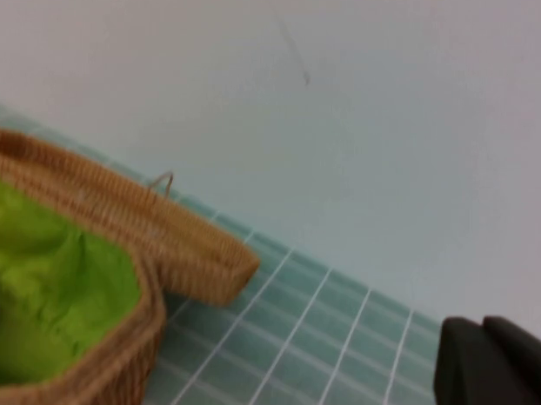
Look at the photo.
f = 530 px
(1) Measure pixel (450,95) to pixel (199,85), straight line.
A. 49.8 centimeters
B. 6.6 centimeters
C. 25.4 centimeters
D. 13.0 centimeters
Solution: C
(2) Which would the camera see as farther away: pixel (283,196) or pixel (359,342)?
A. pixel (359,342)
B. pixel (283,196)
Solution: B
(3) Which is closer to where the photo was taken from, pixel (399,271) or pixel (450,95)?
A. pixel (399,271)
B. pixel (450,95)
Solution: B
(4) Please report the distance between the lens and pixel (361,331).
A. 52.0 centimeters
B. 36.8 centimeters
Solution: A
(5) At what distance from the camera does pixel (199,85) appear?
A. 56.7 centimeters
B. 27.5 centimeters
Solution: A
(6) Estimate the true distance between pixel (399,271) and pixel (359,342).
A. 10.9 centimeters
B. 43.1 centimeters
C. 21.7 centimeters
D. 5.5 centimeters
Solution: A
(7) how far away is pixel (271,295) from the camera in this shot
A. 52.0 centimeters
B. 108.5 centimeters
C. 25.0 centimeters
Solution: A
